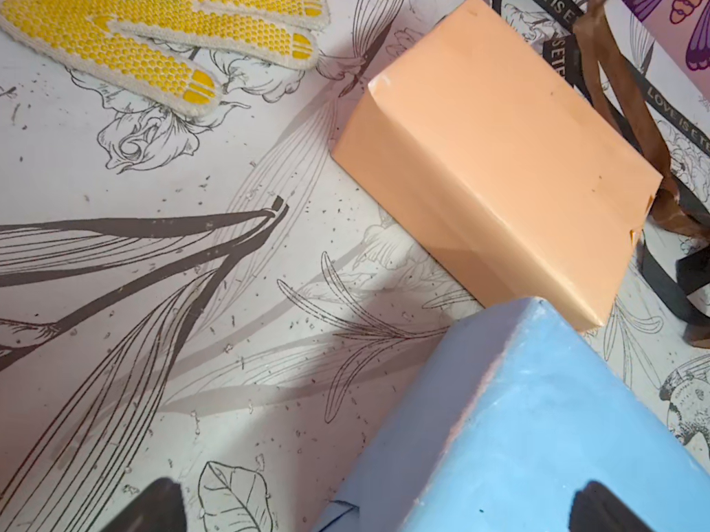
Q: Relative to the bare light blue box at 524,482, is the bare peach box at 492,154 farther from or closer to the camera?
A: farther
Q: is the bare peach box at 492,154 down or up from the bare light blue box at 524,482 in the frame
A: up
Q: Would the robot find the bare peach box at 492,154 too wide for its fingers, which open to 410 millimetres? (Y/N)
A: N
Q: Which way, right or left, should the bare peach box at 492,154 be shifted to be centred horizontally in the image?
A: left
